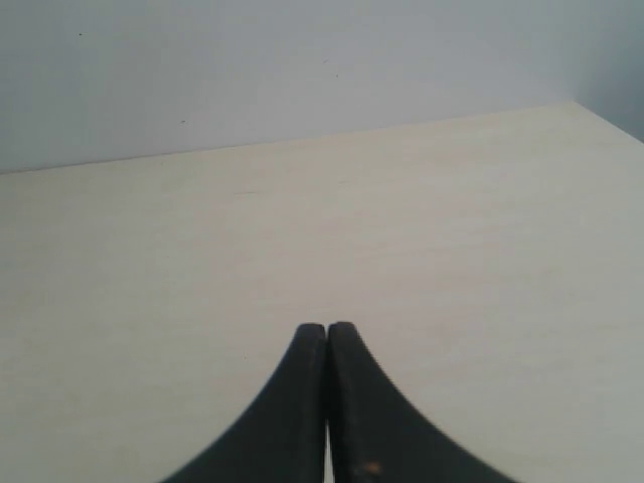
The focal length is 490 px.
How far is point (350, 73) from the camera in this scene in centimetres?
63.1

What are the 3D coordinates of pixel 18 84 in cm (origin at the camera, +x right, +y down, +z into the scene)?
(-36.3, -16.4, 60.2)

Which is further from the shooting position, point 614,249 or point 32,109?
point 32,109

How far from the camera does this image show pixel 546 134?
0.619 metres

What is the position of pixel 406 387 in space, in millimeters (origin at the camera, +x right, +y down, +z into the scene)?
(55, 108, 322)

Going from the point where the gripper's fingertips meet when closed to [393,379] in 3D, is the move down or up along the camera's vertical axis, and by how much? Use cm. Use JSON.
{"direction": "down", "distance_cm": 7.1}

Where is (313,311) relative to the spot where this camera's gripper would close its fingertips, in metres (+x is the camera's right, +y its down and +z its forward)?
(-0.007, 0.037, 0.268)

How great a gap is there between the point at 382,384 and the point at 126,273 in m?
0.409

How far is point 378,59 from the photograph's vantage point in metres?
0.624

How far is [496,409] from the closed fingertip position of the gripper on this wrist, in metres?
0.226

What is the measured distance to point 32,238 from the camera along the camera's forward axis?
51.5cm

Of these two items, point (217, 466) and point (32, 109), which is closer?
point (217, 466)

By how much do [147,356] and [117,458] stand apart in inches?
3.09

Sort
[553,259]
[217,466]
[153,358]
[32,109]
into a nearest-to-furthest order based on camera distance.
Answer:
[217,466]
[153,358]
[553,259]
[32,109]

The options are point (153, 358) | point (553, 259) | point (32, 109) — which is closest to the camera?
point (153, 358)

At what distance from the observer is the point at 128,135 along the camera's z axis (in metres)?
0.648

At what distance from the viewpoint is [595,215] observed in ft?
1.525

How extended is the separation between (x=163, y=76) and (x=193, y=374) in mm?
403

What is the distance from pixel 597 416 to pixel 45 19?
0.645 m

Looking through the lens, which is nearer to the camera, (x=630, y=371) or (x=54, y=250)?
(x=630, y=371)

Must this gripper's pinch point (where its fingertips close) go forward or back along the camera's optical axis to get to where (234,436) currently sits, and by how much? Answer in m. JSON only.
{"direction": "back", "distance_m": 0.050}

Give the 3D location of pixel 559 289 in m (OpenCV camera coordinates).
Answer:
(0.185, 0.053, 0.386)

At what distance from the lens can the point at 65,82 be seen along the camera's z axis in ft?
1.985

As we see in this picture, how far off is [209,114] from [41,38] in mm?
203

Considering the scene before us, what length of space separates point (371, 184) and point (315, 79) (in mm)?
173

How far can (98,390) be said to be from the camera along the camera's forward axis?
0.342 metres

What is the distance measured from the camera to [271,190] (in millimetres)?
558
